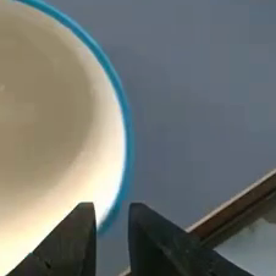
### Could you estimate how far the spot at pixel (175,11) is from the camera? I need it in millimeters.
The spot at pixel (175,11) sits about 211 mm away.

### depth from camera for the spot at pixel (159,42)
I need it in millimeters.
Depth: 215 mm.

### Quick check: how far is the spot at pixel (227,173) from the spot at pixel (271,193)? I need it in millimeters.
Around 33 mm.

